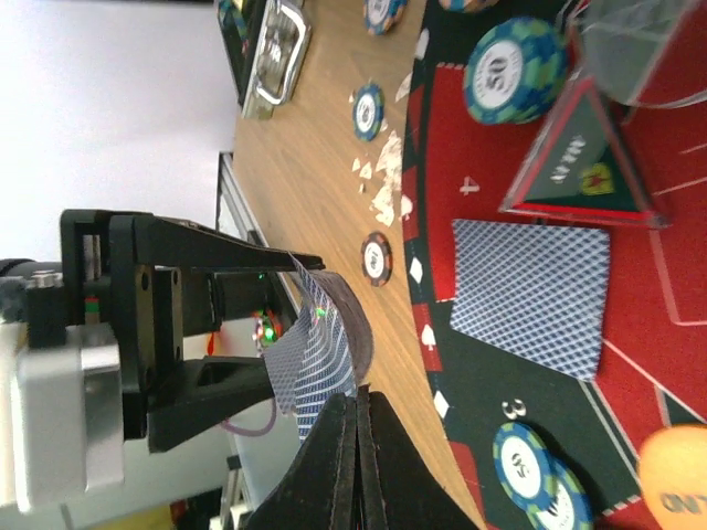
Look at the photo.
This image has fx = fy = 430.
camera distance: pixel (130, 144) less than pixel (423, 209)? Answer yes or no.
No
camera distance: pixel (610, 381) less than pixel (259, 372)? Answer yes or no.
Yes
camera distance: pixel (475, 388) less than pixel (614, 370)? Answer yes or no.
No
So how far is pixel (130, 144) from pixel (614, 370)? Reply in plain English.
My estimate is 70.8 cm.
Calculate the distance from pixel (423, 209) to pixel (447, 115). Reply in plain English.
Close to 5.6 cm.
